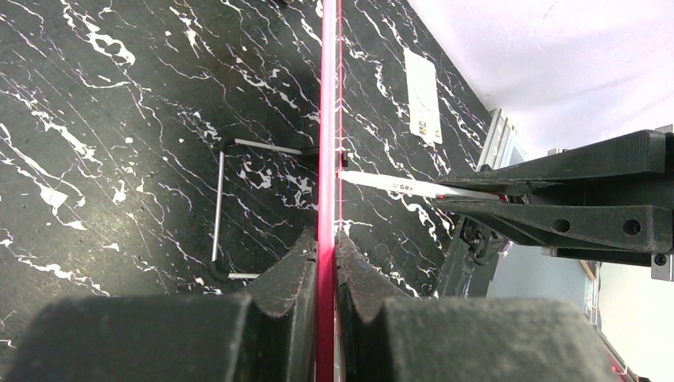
**Tell me how far it is between the spot at pixel x=207, y=131 and the spot at pixel x=643, y=164. In centimeters, please.**
They're about 36.3 centimetres apart.

**Which is nearest the camera out of the spot at pixel x=207, y=131 and the spot at pixel x=381, y=297?**
Pretty sure it's the spot at pixel x=381, y=297.

**What depth would a depth sensor at the camera report for the spot at pixel x=510, y=364, in centimeters?**
Somewhere near 2.9 centimetres.

**What is the range offset of the spot at pixel x=243, y=50 behind the spot at pixel x=643, y=164, in centimeters?**
Around 26.0 centimetres deeper.

**What's the camera depth reading for the spot at pixel x=378, y=161, in centimeters?**
Close to 53.1 centimetres.

**How far is the spot at pixel x=510, y=364 away from the spot at pixel x=378, y=161, in centimeters?**
Around 50.9 centimetres.

**Depth to the spot at pixel x=531, y=286, please. In centimeters, please.**
Looks like 72.7 centimetres.

